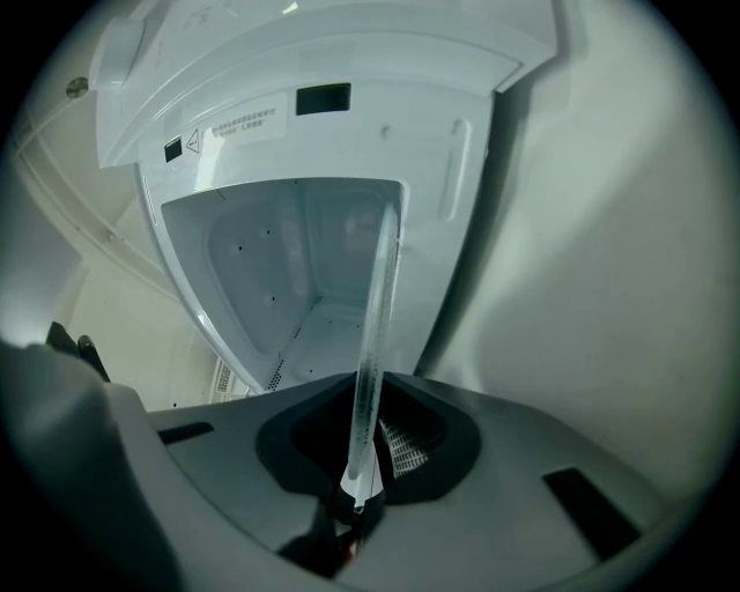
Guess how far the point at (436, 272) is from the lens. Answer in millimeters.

83 millimeters

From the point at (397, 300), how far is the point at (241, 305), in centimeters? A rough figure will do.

20 centimeters

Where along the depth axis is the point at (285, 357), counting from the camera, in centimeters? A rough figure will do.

28 centimeters

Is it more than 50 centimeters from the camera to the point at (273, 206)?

nope

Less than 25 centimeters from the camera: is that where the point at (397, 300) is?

yep

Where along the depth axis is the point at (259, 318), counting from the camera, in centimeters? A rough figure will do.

24 centimeters

